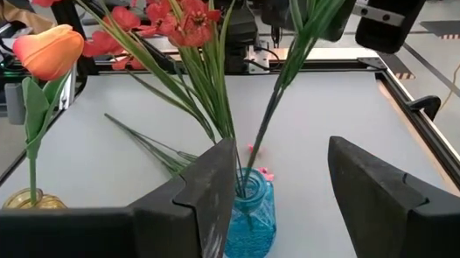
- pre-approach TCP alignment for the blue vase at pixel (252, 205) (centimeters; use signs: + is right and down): [-1.5, 14.6]
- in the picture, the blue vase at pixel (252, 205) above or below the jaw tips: below
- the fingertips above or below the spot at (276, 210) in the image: above
